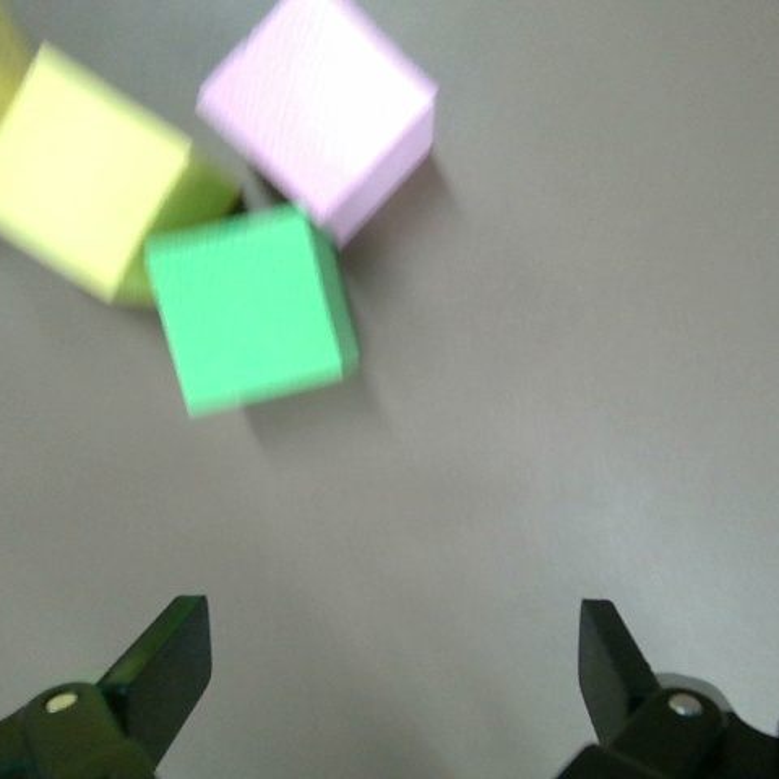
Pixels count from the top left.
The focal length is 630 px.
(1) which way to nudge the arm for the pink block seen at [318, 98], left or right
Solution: Left
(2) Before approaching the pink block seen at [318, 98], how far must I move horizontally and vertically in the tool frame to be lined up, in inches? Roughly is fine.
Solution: Left 1 in, up 6 in
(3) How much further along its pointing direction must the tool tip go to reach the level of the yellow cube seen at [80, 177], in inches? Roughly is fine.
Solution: 3 in
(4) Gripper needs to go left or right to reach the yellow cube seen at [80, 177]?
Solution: Left
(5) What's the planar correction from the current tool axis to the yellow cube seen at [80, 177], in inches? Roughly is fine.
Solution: Left 5 in, up 5 in
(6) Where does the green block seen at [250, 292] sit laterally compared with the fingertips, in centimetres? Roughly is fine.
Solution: Left 6 cm
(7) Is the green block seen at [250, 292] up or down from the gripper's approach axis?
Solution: Up
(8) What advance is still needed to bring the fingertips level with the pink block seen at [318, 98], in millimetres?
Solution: 69 mm
